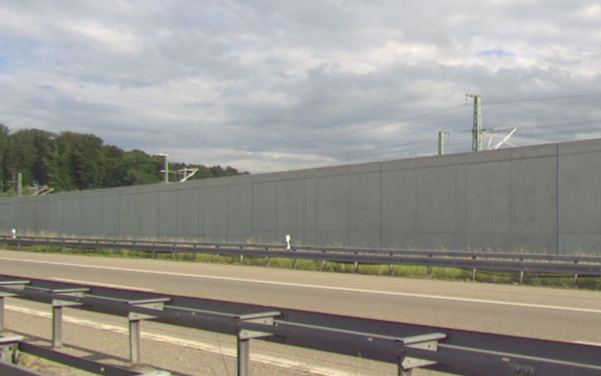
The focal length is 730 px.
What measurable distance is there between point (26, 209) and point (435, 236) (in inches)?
1648

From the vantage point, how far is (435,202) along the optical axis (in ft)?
105

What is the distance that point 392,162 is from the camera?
1364 inches

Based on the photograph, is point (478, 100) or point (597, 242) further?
point (478, 100)

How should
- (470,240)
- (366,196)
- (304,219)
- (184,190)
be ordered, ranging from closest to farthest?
(470,240) < (366,196) < (304,219) < (184,190)

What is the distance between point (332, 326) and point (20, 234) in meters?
57.5

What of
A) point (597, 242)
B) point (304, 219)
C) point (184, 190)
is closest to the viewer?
point (597, 242)

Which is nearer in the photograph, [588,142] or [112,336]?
[112,336]

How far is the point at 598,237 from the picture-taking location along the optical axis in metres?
25.5

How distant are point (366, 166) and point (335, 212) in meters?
3.05

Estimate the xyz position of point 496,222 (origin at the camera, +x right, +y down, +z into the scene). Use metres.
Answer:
(8.12, 1.36, 29.35)

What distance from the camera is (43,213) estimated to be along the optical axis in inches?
2437

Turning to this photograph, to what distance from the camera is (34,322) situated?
1273cm

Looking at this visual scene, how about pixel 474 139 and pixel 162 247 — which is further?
pixel 474 139

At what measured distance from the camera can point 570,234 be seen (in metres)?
26.5

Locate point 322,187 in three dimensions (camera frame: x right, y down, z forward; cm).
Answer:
(126, -2, 3809)

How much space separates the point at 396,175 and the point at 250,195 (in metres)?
11.3

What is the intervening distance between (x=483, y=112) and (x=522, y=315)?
46226 millimetres

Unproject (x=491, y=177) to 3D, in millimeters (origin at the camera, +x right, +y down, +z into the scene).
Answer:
(7995, -471, 29633)

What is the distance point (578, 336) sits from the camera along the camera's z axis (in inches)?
397

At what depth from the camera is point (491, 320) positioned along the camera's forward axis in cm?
1204

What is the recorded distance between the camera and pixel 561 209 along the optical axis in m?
26.8

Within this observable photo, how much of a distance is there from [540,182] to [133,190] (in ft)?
105
